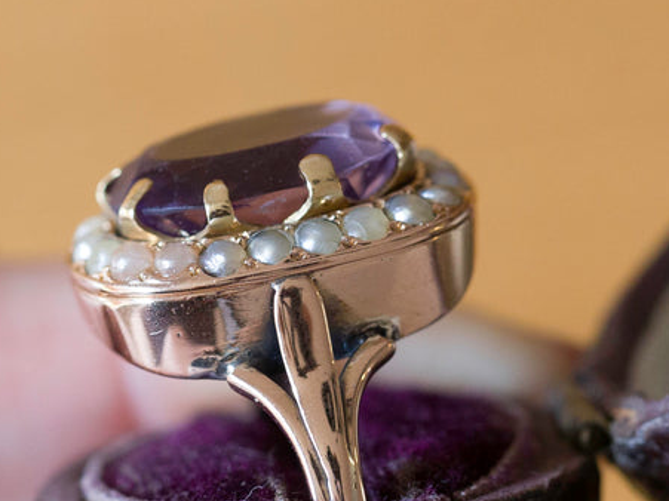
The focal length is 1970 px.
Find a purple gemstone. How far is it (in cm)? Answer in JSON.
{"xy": [257, 165], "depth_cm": 10.5}
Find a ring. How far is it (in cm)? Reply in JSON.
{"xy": [279, 264], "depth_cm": 10.0}
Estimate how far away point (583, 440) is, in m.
0.113
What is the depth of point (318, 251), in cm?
10.0
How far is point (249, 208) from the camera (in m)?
0.103
